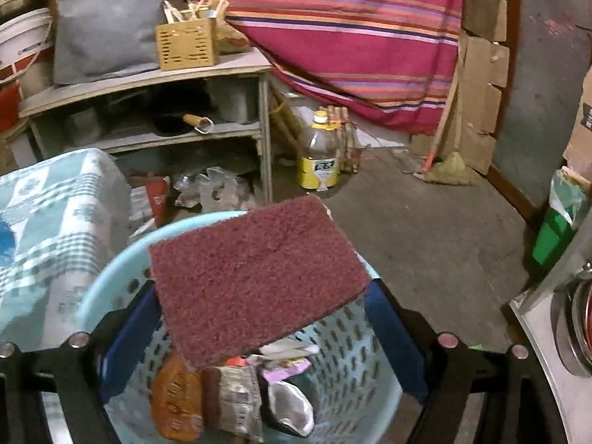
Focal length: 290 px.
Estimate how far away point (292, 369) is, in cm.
29.3
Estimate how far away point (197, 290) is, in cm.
10.5
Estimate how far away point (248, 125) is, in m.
0.807
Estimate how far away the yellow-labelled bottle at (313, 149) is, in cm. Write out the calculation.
Physical span ≈ 14.7 cm
Edges: (300, 149), (339, 151)
Span in the image = √((339 - 300)² + (151 - 149)²) = 39 px
Distance from the camera = focal length · physical span / span in the image = 290 · 14.7 / 39 = 109.3 cm
